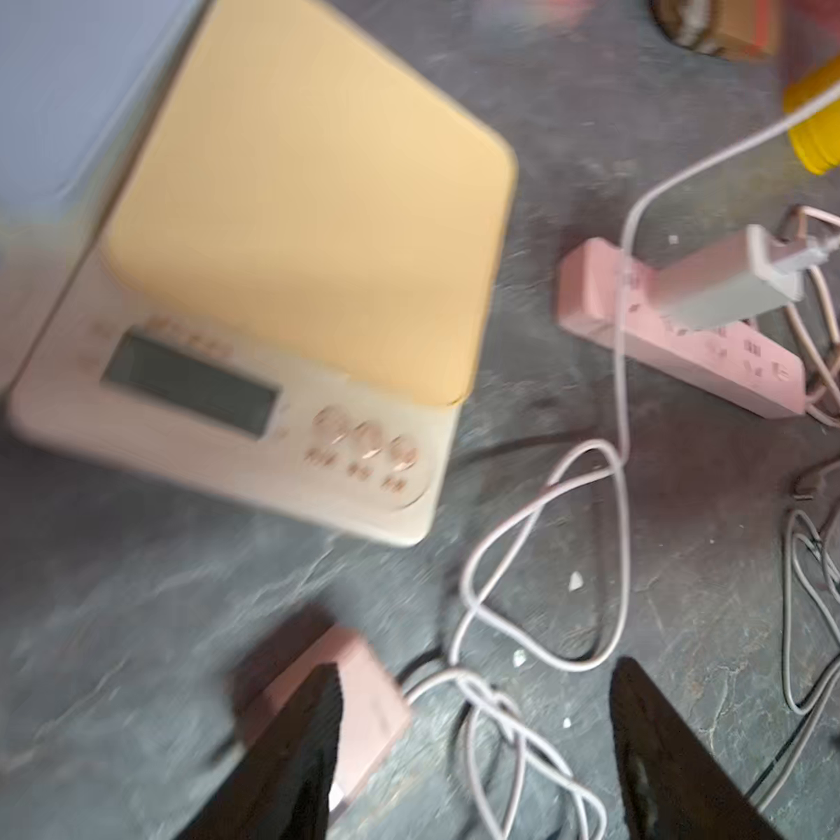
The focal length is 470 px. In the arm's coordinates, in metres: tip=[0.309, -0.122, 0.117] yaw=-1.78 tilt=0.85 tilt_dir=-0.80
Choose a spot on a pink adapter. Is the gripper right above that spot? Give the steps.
Pink adapter: at (369, 697)
Where the gripper would land: (330, 605)
Offset right in the image ~ 0.008 m
Offset up in the image ~ -0.026 m
Image right, in the arm's axes = (cos(yaw), sin(yaw)) = (cos(-1.78), sin(-1.78)) = (-0.208, -0.978)
Image up, in the arm's axes = (-sin(yaw), cos(yaw)) = (0.978, -0.208)
Move = offset right * image right + offset up * image up = 0.008 * (-0.208, -0.978) + (-0.026) * (0.978, -0.208) = (-0.027, -0.002) m
New position = tip + move = (0.309, -0.122) + (-0.027, -0.002) = (0.282, -0.124) m
Length of the move = sqrt((-0.027)**2 + (-0.002)**2) = 0.027 m
Lined up (within 0.02 m)? 0.027 >= 0.02, so no
